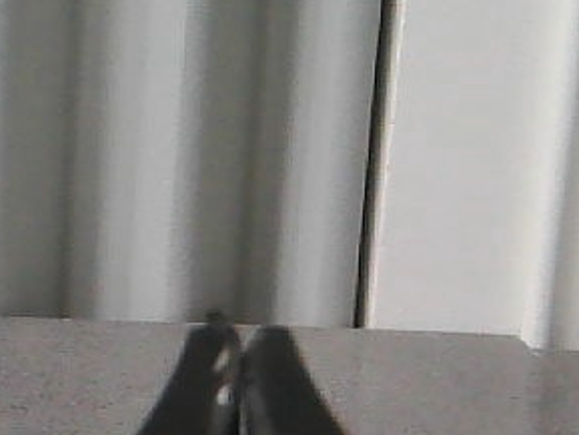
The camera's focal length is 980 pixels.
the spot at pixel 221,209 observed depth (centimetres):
71.6
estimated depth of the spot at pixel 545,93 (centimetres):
70.7
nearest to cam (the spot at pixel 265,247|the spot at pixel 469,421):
spot at pixel 469,421
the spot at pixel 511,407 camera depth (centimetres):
61.6
